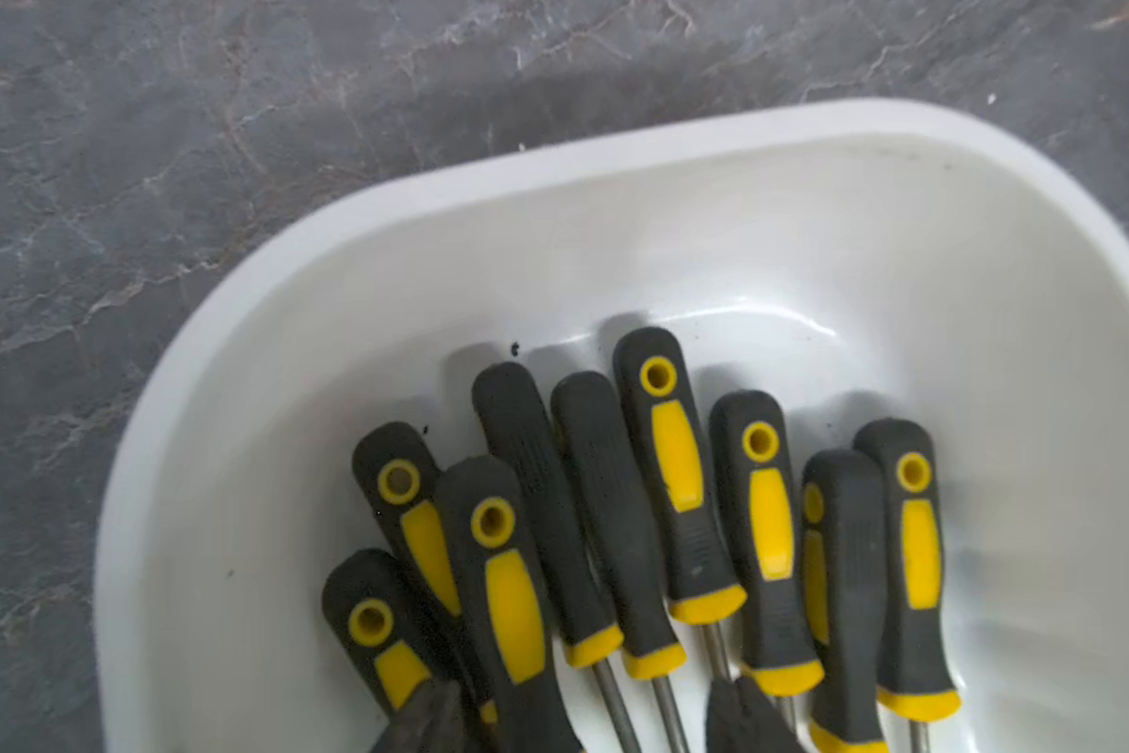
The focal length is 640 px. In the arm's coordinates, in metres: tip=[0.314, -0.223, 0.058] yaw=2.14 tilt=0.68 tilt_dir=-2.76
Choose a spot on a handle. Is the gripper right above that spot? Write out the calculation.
Handle: at (477, 491)
Going straight down, the gripper lands at: (561, 653)
Gap right in the picture ≈ -0.017 m
Gap up in the picture ≈ 0.029 m
Picture right, in the arm's axes = (cos(yaw), sin(yaw)) = (cos(2.14), sin(2.14)) = (-0.539, 0.842)
Picture up, in the arm's axes = (-sin(yaw), cos(yaw)) = (-0.842, -0.539)
Move = gap right * picture right + gap up * picture up = -0.017 * (-0.539, 0.842) + 0.029 * (-0.842, -0.539) = (-0.015, -0.030) m
Target = tip + move = (0.314, -0.223) + (-0.015, -0.030) = (0.299, -0.253) m
Length of the move = sqrt((-0.015)^2 + (-0.030)^2) = 0.034 m
Lined up (within 0.02 m)? 0.034 >= 0.02, so no
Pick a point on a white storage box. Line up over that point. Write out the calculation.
White storage box: at (871, 260)
Going straight down, the gripper lands at: (561, 653)
Gap right in the picture ≈ 0.068 m
Gap up in the picture ≈ 0.075 m
Picture right, in the arm's axes = (cos(yaw), sin(yaw)) = (cos(2.14), sin(2.14)) = (-0.539, 0.842)
Picture up, in the arm's axes = (-sin(yaw), cos(yaw)) = (-0.842, -0.539)
Move = gap right * picture right + gap up * picture up = 0.068 * (-0.539, 0.842) + 0.075 * (-0.842, -0.539) = (-0.100, 0.017) m
Target = tip + move = (0.314, -0.223) + (-0.100, 0.017) = (0.214, -0.206) m
Length of the move = sqrt((-0.100)^2 + 0.017^2) = 0.101 m
Lined up to begin with (within 0.02 m)? 0.101 >= 0.02, so no
